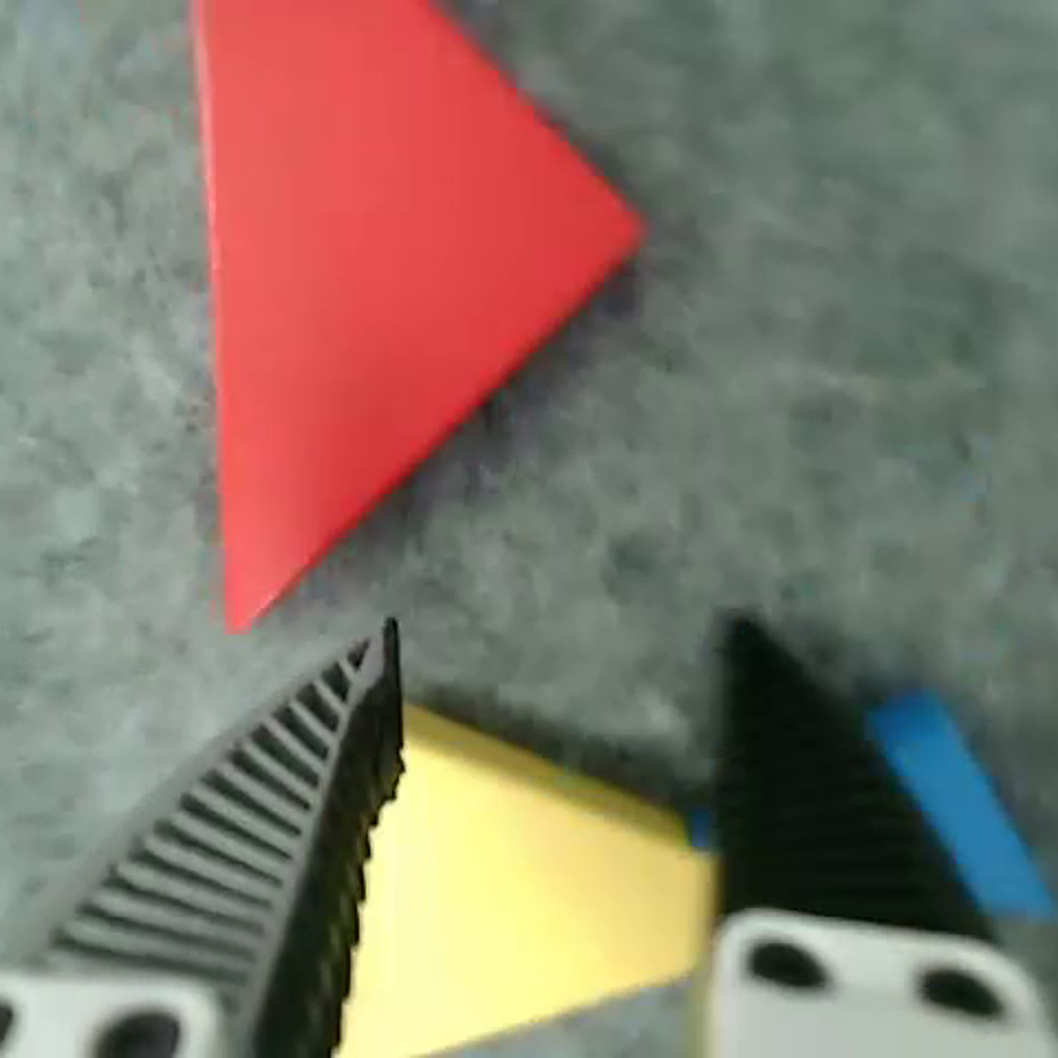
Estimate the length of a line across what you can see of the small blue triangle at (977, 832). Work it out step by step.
Actual span ≈ 2.9 cm
Opposite edges: (892, 695), (1030, 917)
Span in pixels = √((1030 − 892)² + (917 − 695)²) = 261 px
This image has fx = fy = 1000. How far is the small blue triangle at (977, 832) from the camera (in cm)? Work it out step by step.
Distance from the camera = focal length × actual span ÷ span in pixels = 1000 × 2.9 ÷ 261 = 11.1 cm
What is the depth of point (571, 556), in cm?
11.6
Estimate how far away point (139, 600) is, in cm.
12.1
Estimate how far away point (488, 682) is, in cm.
12.1
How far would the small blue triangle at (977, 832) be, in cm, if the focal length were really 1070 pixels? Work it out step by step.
Distance from the camera = focal length × actual span ÷ span in pixels = 1070 × 2.9 ÷ 261 = 11.9 cm
